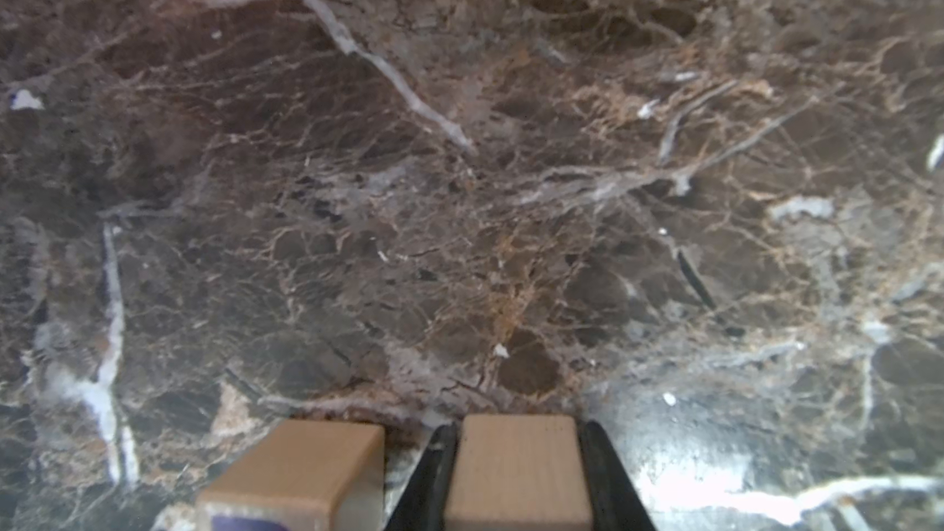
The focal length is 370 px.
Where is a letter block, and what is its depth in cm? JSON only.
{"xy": [520, 506], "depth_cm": 6.9}
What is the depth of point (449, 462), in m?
0.081
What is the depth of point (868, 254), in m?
0.094
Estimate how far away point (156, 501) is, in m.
0.107
